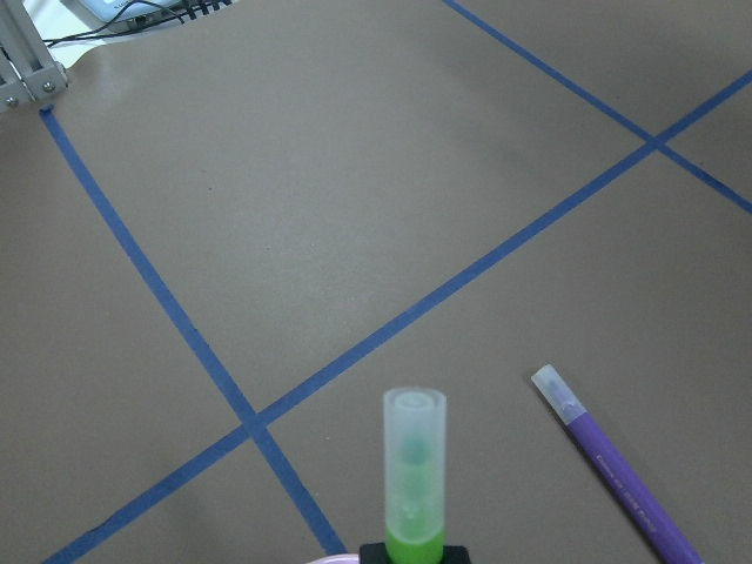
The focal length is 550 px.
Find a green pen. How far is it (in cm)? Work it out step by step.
Location: (414, 410)
Opposite edges: (384, 475), (443, 475)
Apparent size = 443 − 384 = 59 px
True size ≈ 1.6 cm
Distance from the camera = focal length × true size / apparent size = 550 × 1.6 / 59 = 14.9 cm
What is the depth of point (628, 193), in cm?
43.4
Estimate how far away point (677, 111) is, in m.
0.49
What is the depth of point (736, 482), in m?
0.32
